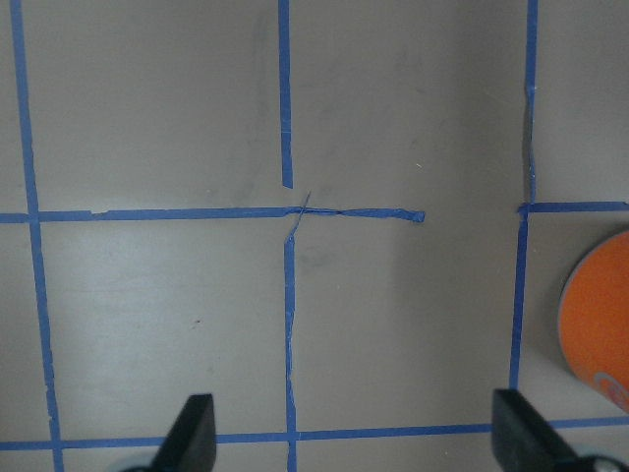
From the look of it, pixel (451, 272) is 47 cm from the camera.
Pixel (450, 80) sits 44 cm from the camera.
Along the camera's viewing axis, pixel (415, 425) is 49 cm out.
The segment joining pixel (451, 272) and pixel (523, 191) has a length of 11 cm.
The vector from pixel (95, 439) to pixel (528, 394) has a length of 47 cm.
